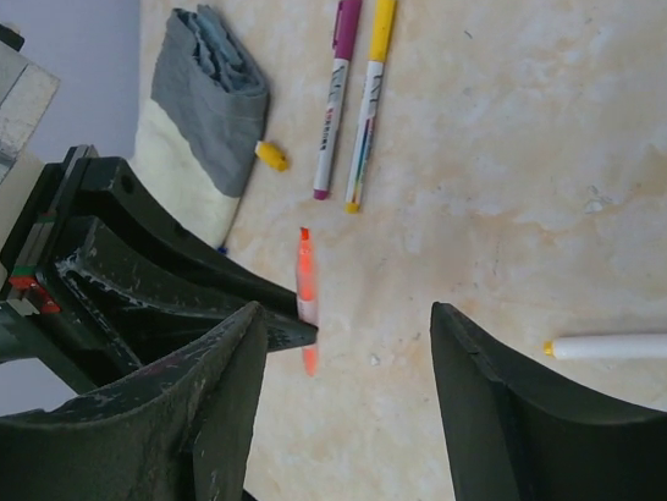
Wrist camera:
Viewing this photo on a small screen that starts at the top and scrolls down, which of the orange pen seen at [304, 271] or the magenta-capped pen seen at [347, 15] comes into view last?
the orange pen
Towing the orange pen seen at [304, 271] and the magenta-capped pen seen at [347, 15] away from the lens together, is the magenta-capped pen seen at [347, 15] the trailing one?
no
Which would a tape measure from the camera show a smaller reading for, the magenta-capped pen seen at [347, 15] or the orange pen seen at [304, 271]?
the orange pen
